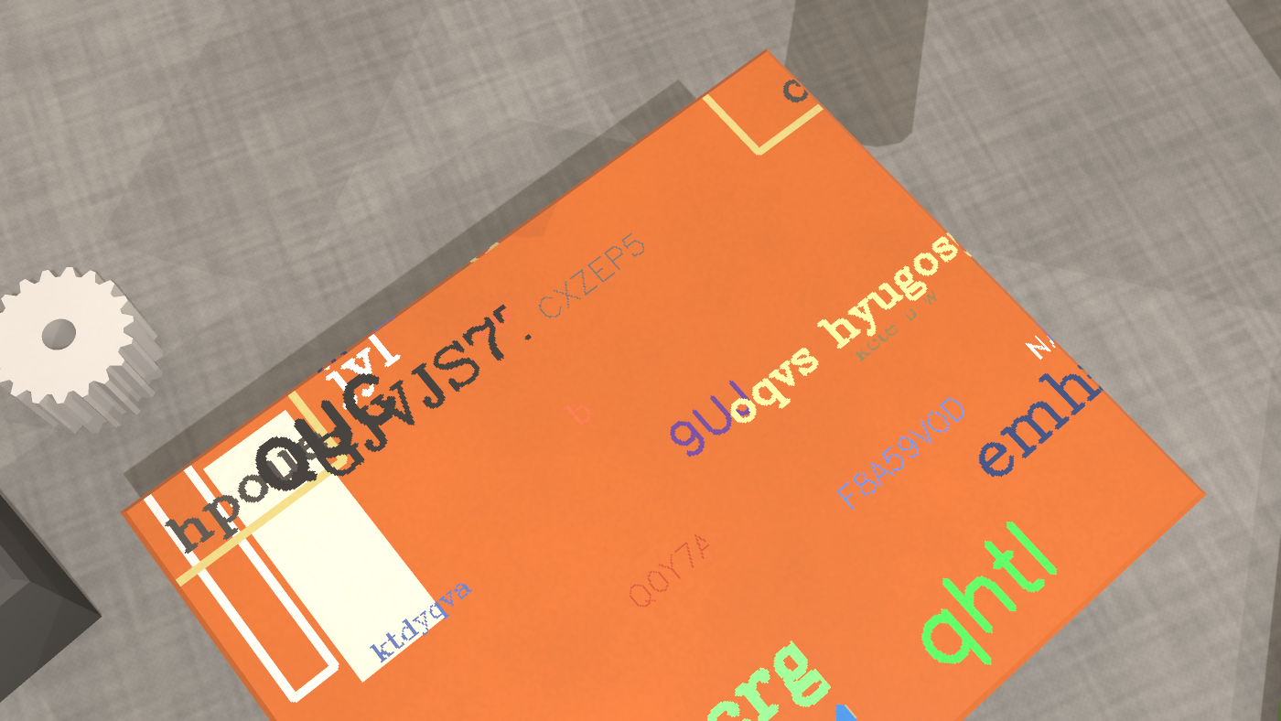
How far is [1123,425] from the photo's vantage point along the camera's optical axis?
0.19 metres

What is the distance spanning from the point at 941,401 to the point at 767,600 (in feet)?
0.13

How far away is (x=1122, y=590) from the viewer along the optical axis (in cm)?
22.5

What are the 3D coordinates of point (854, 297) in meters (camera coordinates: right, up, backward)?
(0.032, 0.009, -0.199)

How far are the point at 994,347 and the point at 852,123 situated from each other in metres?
0.07

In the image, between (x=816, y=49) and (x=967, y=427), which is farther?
(x=816, y=49)

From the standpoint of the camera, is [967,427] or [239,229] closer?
[967,427]

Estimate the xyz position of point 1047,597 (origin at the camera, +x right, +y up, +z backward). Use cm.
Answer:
(5.6, -3.2, -18.4)

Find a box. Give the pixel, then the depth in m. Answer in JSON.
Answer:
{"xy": [674, 462], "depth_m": 0.189}

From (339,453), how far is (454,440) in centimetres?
1.6

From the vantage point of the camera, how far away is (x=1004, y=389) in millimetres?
194

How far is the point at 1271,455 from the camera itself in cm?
23.4

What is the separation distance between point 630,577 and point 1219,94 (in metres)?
0.16

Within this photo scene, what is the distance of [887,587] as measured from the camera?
0.18 m

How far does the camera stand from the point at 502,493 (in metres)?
0.19

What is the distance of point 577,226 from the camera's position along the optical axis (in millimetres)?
201

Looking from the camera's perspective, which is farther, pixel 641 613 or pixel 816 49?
pixel 816 49

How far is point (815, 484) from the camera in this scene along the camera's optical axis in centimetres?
18.9
